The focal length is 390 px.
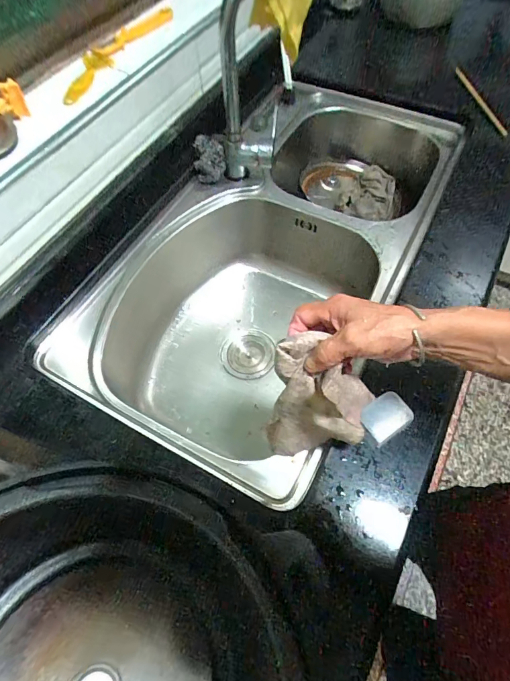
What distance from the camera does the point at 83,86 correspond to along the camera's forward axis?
569 mm

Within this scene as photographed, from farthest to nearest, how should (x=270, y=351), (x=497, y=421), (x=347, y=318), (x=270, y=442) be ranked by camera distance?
(x=497, y=421), (x=270, y=351), (x=270, y=442), (x=347, y=318)

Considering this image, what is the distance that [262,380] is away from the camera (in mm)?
752

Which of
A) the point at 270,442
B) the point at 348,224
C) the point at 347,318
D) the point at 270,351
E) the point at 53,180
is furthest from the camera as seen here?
the point at 270,351

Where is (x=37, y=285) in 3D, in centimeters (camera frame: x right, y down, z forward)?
(-32.7, -8.2, 58.3)

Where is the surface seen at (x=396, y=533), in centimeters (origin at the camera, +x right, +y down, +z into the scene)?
(15.5, 21.1, 42.5)

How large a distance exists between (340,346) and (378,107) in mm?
703

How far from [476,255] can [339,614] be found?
20.65 inches

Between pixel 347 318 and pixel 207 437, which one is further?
pixel 207 437

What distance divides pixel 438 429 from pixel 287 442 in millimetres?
182

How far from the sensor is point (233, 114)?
0.64 meters

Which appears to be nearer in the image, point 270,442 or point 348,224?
point 270,442

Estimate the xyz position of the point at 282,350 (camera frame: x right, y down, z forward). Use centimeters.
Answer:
(2.8, 1.0, 40.1)

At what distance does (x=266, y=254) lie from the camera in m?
0.83

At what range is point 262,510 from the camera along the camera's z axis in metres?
0.44

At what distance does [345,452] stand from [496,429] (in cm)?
103.7

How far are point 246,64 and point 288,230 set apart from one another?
0.32 metres

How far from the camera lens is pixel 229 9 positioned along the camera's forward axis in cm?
52.9

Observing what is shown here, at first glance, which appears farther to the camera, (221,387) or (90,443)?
(221,387)

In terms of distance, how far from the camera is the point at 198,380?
0.76 m

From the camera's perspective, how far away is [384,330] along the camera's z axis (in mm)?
358

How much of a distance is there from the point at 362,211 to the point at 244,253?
257mm

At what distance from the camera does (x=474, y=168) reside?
0.74 meters
